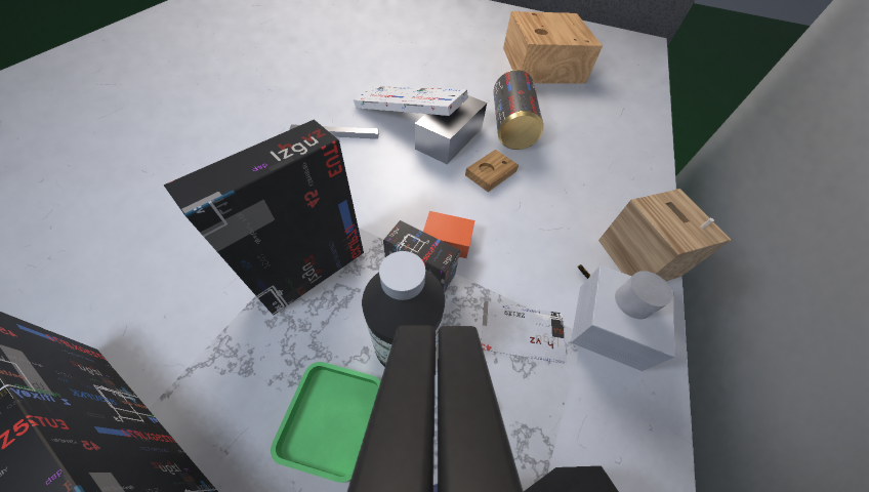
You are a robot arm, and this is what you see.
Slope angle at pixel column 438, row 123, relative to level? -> Roughly 0°.
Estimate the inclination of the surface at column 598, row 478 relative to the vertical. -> Roughly 90°.
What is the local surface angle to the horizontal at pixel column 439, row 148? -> Roughly 90°.
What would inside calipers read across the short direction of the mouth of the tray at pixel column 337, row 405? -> Roughly 6 centimeters.
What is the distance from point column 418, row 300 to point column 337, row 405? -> Roughly 14 centimeters.
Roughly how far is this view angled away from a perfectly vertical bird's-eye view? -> Roughly 35°.
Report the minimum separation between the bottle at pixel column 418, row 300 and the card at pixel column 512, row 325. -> Roughly 4 centimeters.
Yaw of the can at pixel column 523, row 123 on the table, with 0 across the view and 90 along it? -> Roughly 87°.
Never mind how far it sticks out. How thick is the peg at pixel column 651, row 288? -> Roughly 4 centimeters.
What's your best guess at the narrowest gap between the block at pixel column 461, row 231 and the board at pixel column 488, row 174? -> Roughly 8 centimeters.
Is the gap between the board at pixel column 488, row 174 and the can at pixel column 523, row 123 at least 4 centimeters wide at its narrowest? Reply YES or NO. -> NO.
